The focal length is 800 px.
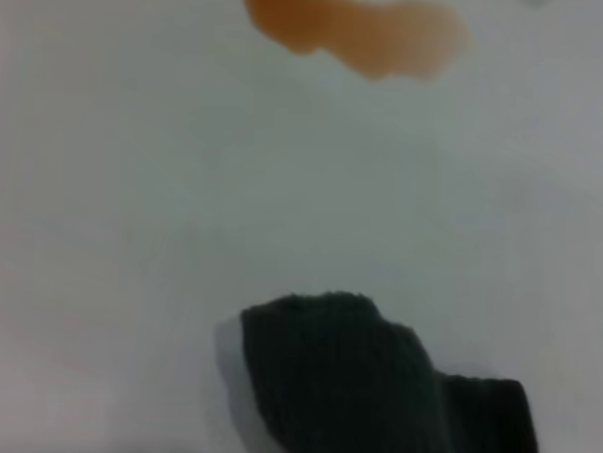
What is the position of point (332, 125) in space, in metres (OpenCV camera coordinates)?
(0.010, -0.031, 0.246)

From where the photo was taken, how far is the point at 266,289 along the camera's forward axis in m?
0.221

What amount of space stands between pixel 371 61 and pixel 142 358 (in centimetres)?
12.0

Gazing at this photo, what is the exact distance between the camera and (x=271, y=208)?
231 mm

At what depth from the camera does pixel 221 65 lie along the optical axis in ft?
0.811

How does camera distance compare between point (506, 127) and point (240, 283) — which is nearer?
point (240, 283)

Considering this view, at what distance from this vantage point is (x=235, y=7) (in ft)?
0.843

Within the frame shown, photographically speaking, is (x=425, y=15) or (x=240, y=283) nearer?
(x=240, y=283)

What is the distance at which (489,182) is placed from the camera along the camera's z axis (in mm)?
249

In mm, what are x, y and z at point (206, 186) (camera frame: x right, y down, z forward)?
(-27, -12, 230)

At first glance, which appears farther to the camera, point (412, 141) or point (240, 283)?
point (412, 141)

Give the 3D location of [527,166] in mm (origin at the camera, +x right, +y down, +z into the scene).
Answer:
(71, -19, 255)

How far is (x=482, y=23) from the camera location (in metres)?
0.275

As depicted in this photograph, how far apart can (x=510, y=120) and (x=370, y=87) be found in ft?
0.153

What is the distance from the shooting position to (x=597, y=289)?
242mm

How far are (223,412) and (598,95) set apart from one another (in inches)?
6.45

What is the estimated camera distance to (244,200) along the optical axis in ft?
0.755

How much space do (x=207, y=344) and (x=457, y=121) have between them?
10.8 centimetres

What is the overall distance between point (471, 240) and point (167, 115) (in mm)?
98

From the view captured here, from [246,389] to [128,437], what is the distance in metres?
0.032

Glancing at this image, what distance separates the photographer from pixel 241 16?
256 millimetres
